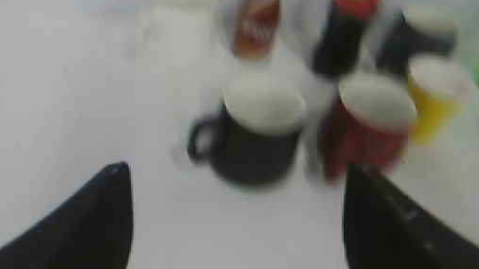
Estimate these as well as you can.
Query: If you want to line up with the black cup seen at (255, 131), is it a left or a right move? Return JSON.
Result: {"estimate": "right"}
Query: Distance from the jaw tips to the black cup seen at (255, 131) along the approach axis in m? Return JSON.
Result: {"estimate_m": 0.260}
